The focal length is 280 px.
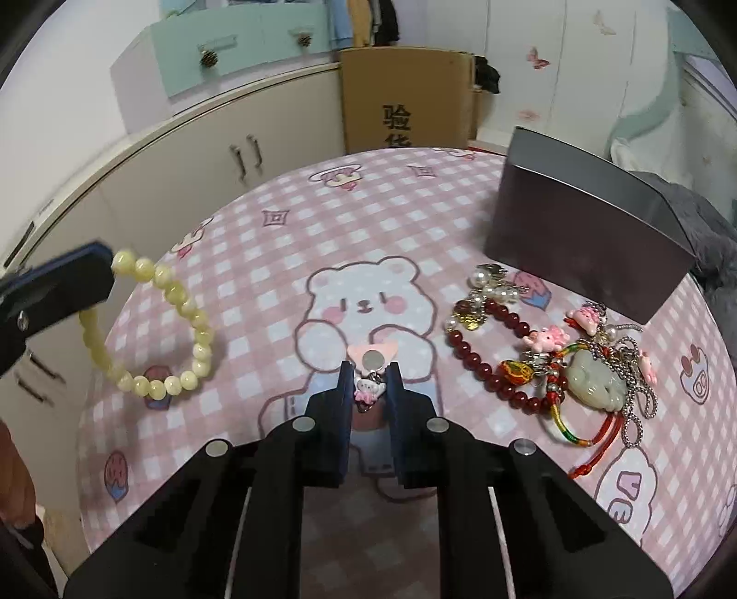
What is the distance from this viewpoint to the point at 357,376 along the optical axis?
0.125 metres

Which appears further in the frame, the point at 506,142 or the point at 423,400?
the point at 506,142

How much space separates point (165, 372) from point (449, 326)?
0.161m

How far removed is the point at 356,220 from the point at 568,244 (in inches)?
5.74

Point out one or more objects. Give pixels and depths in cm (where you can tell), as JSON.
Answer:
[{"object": "dark red bead bracelet", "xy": [488, 350]}, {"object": "jade pendant", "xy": [594, 378], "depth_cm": 11.1}, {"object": "open grey box", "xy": [585, 240], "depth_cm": 12.4}]

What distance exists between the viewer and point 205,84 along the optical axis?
502 mm

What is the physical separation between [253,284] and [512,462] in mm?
165

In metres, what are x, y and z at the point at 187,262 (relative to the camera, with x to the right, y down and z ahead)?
(-0.140, -0.029, 0.189)

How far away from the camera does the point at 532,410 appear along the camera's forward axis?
0.108 meters

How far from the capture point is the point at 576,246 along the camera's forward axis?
0.427 feet

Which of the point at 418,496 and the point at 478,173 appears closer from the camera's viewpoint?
the point at 418,496

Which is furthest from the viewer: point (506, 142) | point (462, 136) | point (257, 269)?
point (506, 142)

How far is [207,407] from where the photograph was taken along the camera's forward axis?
11.9 cm

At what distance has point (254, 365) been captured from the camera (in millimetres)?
134

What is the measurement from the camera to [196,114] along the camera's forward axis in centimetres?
45.9

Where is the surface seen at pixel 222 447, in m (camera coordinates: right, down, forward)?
(-0.040, 0.041, 0.064)

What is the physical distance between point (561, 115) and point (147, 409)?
1.782m

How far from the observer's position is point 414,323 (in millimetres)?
146
